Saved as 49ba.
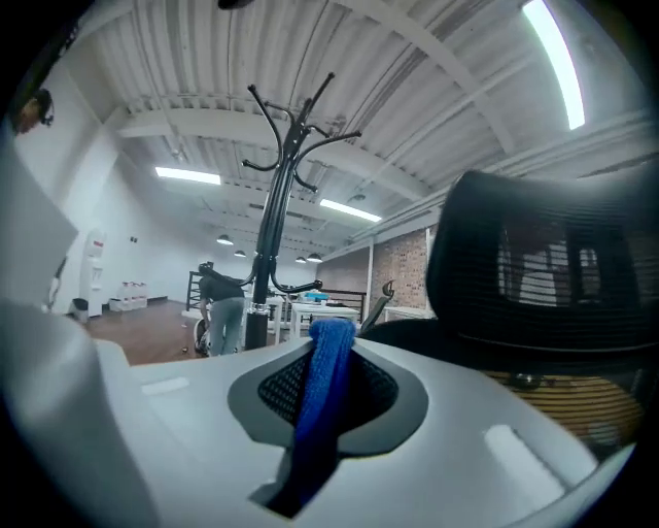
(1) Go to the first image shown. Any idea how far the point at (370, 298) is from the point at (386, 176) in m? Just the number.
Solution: 3.09
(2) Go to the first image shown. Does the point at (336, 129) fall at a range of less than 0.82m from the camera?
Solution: no
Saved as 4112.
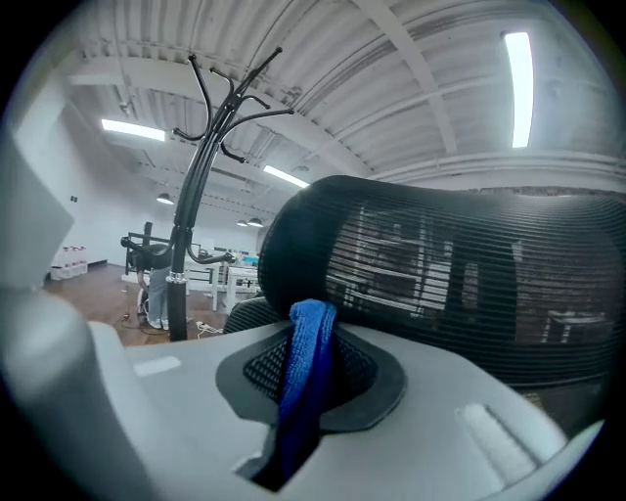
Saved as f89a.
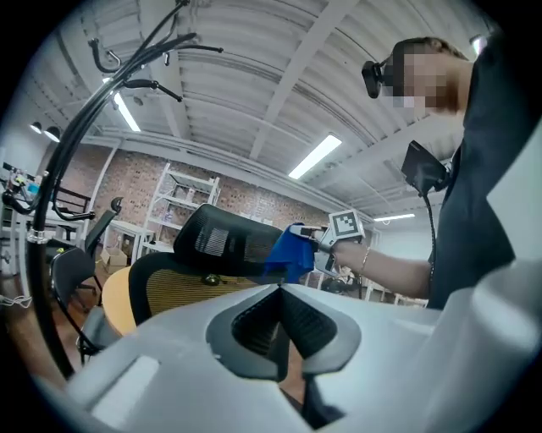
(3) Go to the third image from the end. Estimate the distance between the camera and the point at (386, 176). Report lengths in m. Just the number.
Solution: 2.06
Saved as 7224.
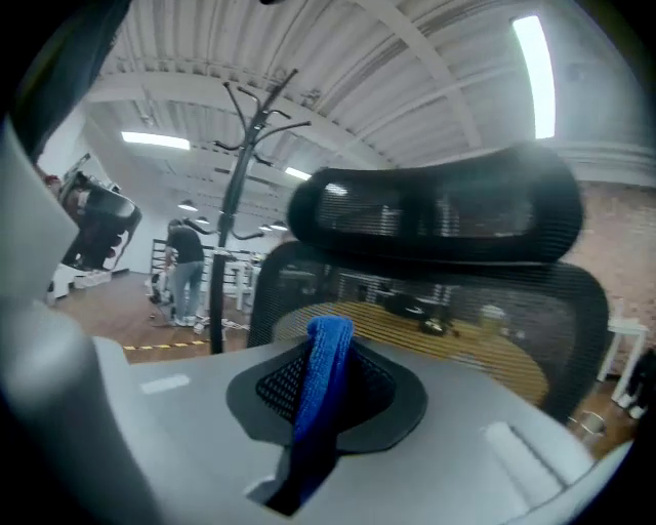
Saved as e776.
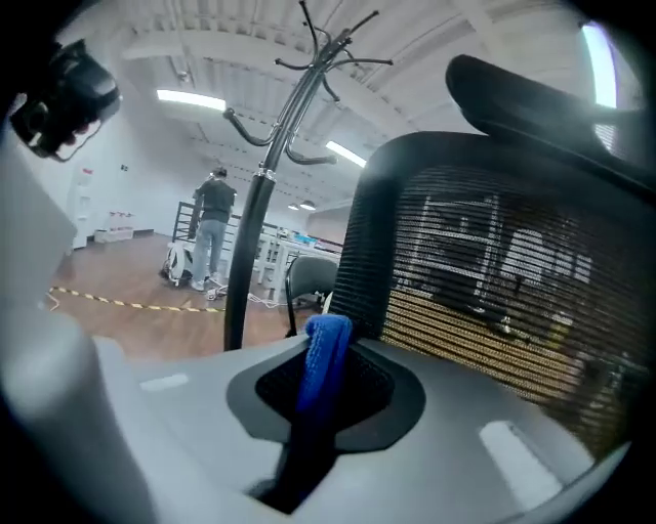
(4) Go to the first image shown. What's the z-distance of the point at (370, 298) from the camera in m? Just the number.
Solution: 4.16
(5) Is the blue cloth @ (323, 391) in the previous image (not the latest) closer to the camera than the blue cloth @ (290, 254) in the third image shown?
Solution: yes
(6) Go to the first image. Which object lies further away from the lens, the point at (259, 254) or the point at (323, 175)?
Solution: point at (323, 175)
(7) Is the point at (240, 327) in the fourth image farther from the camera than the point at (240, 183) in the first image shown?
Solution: no
